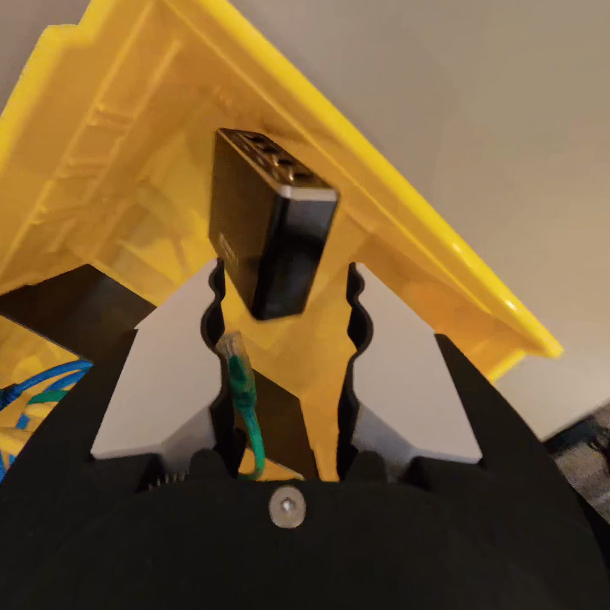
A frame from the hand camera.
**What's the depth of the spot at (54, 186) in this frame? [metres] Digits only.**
0.114

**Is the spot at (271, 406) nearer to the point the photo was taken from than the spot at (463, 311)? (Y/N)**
N

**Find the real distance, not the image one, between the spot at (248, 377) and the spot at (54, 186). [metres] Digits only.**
0.109

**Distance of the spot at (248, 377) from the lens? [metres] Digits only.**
0.137

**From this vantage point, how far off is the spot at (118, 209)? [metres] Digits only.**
0.178

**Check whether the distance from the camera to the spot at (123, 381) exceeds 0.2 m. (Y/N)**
N

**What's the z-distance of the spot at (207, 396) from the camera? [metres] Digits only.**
0.071

